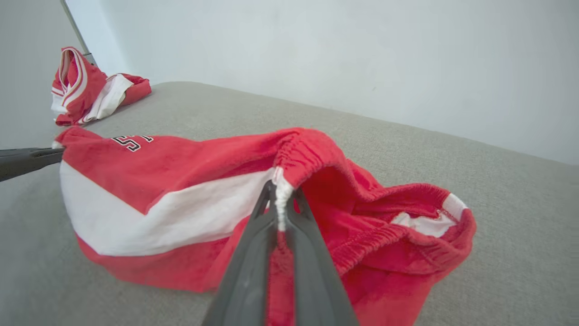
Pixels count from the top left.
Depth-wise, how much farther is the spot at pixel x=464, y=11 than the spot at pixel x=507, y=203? Roughly 15.4cm farther from the camera.
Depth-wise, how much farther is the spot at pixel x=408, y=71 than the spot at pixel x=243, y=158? Roughly 32.3cm farther from the camera.
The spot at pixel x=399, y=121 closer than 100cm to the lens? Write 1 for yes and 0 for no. 1
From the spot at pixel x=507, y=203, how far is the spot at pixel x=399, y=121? They're about 35.0cm apart.
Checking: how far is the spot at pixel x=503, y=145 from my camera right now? 43.9cm.
